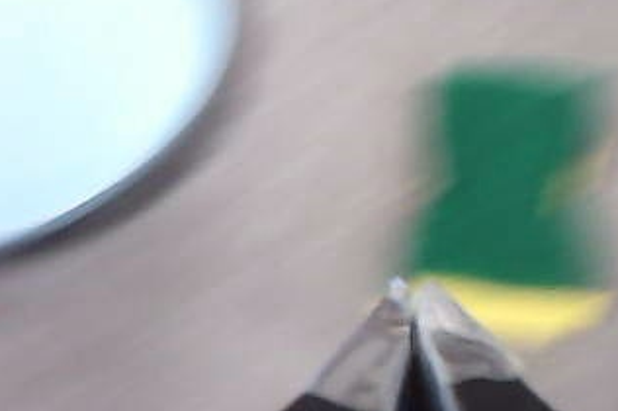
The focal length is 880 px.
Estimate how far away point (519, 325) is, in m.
0.313
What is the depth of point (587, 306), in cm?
30.0
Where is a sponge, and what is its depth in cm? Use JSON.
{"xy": [505, 239], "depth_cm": 30.6}
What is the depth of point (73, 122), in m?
0.384
